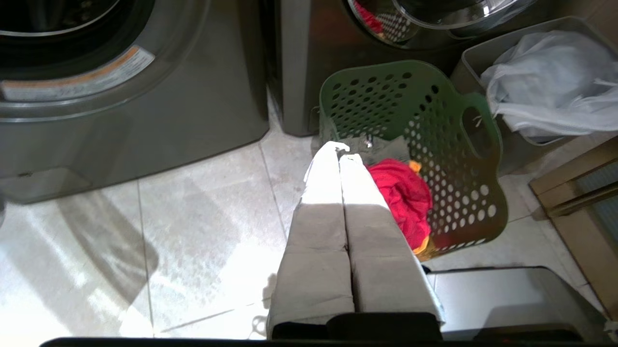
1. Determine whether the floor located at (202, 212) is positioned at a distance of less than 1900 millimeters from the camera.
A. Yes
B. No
A
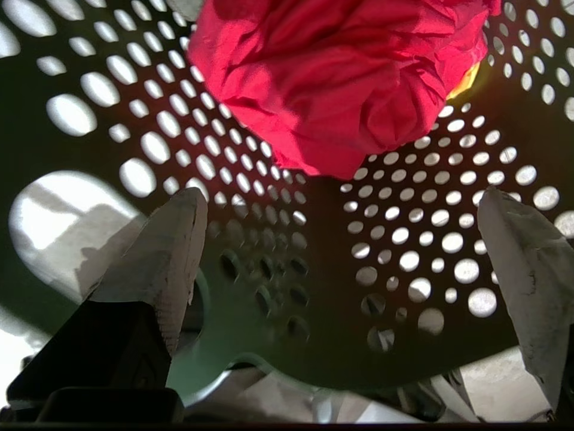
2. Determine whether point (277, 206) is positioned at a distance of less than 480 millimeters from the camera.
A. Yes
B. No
A
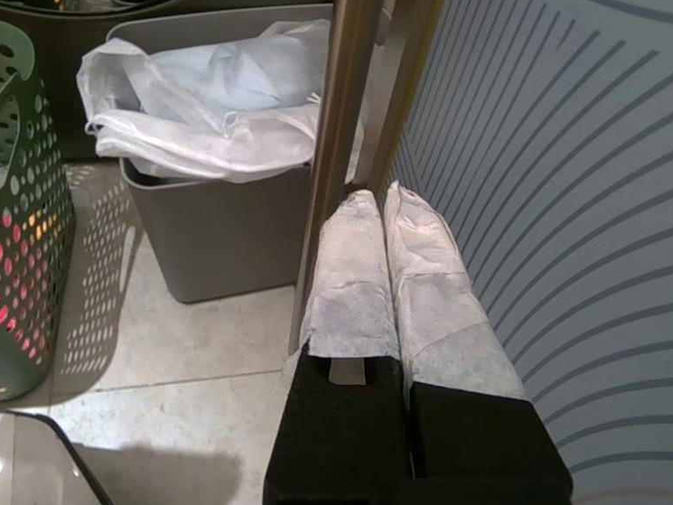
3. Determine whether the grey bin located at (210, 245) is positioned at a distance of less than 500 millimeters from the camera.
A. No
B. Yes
A
